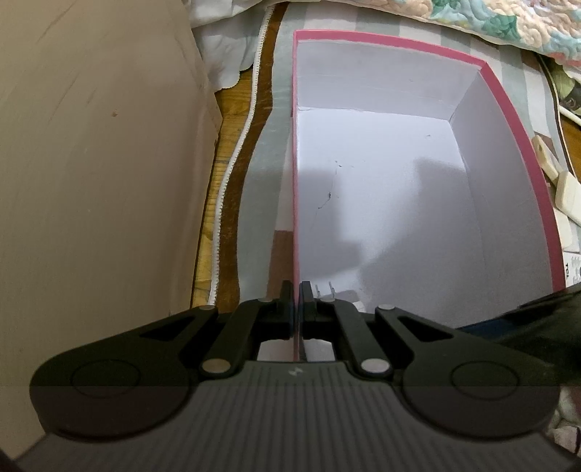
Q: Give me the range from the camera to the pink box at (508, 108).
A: 17.6 centimeters.
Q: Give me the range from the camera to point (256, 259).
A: 24.5 centimeters.
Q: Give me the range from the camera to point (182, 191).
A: 21.4 centimeters.
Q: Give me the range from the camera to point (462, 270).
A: 23.2 centimeters.
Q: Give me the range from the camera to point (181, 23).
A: 16.0 centimeters.
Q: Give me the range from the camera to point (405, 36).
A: 28.6 centimeters.
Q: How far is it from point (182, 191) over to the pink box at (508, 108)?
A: 30.7 centimeters.
